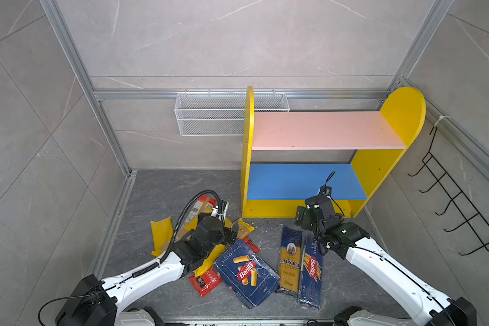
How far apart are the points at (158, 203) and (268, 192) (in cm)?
52.3
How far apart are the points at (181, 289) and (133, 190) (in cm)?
56.1
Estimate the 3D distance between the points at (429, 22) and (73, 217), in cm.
136.8
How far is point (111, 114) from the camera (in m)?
1.018
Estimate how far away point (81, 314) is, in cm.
44.0
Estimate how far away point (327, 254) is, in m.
0.934
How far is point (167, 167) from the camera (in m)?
1.253
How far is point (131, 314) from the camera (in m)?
0.577
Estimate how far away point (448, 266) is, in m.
0.725
